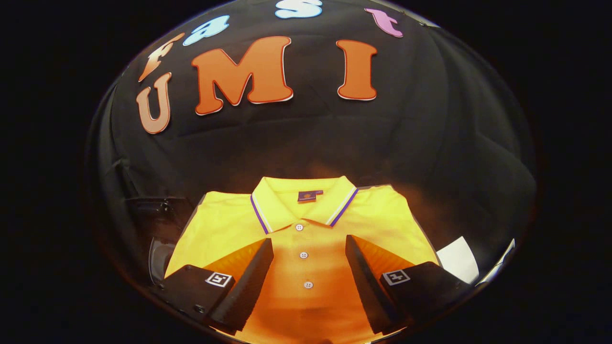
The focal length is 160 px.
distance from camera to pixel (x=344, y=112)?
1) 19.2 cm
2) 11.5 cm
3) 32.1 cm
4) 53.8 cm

4

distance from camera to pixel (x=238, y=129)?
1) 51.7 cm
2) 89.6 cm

1

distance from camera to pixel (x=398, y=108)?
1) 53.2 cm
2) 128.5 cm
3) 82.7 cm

1

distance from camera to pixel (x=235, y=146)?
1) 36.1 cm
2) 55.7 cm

2

